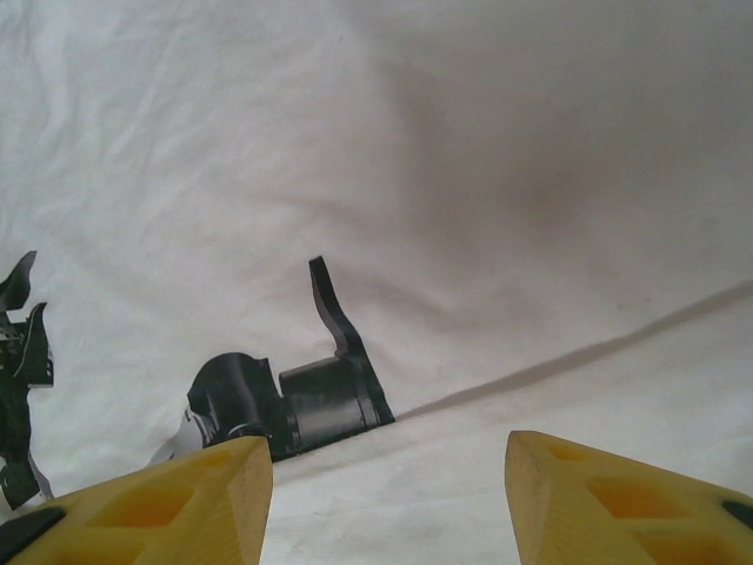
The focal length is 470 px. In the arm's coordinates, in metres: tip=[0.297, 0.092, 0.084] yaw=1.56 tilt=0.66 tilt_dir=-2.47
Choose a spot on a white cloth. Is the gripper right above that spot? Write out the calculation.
White cloth: at (515, 177)
Where the gripper would land: (479, 391)
Error right in the picture ≈ 0.014 m
Error up in the picture ≈ 0.072 m
Picture right, in the arm's axes = (cos(yaw), sin(yaw)) = (cos(1.56), sin(1.56)) = (0.011, 1.000)
Picture up, in the arm's axes = (-sin(yaw), cos(yaw)) = (-1.000, 0.011)
Move = error right × picture right + error up × picture up = 0.014 × (0.011, 1.000) + 0.072 × (-1.000, 0.011) = (-0.072, 0.015) m
Goal = tip + move = (0.297, 0.092) + (-0.072, 0.015) = (0.225, 0.107) m
Length of the move = √((-0.072)² + 0.015²) = 0.074 m
Lined up (within 0.02 m)? 0.074 ≥ 0.02, so no
